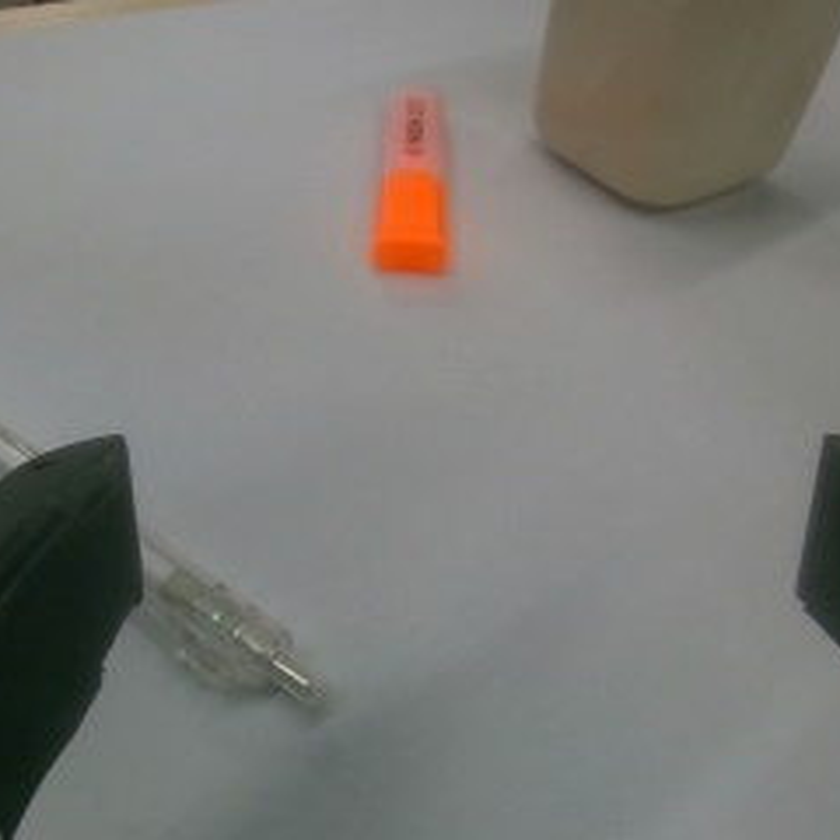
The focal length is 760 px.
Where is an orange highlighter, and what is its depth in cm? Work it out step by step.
Pixel: (414, 176)
Opposite edges: (383, 180), (442, 180)
Size in the image = 442 - 383 = 59 px
Real size ≈ 2.0 cm
Distance from the camera = focal length · real size / size in the image = 760 · 2.0 / 59 = 25.8 cm
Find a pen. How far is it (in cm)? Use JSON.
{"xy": [232, 645], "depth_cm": 14.9}
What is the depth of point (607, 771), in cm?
13.9
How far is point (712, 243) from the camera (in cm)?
26.9
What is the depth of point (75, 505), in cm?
7.7
